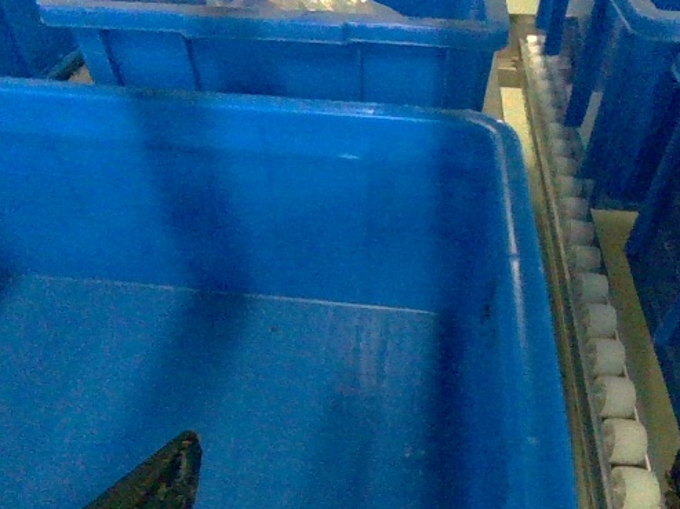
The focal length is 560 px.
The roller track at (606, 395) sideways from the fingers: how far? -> right by 154 mm
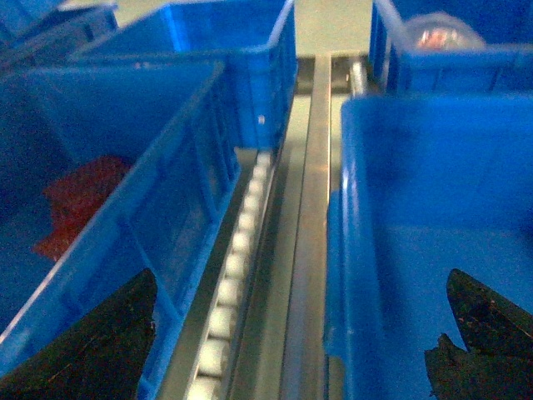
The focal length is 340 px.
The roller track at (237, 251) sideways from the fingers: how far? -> left by 53 mm
